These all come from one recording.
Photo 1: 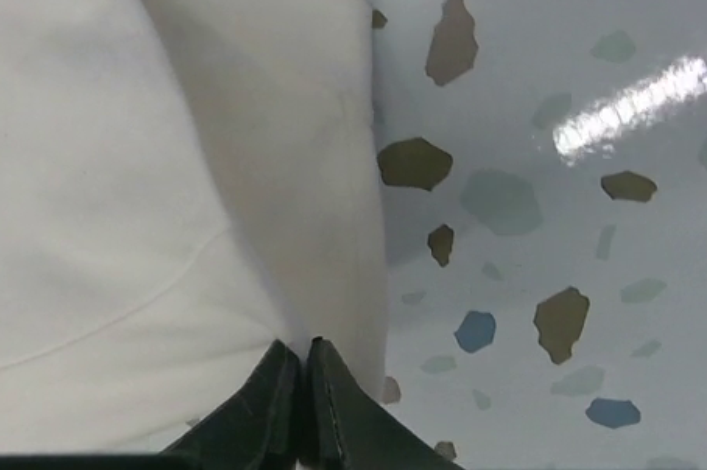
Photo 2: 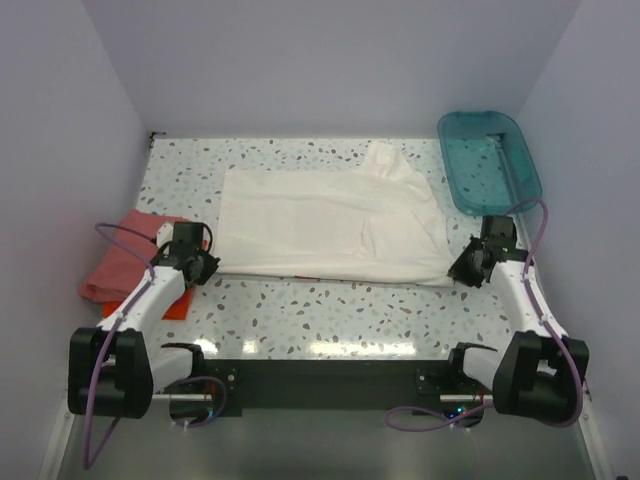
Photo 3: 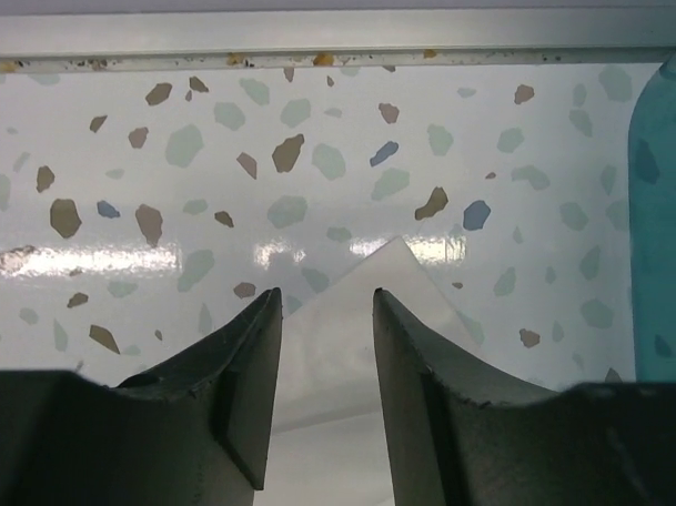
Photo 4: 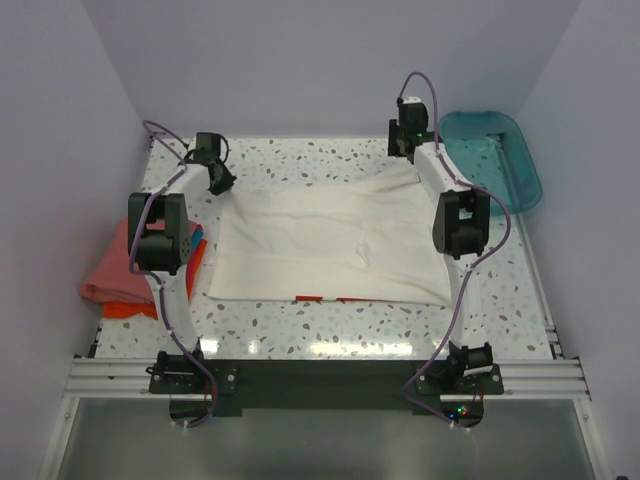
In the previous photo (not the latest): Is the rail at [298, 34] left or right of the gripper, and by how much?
1.4 cm to the left
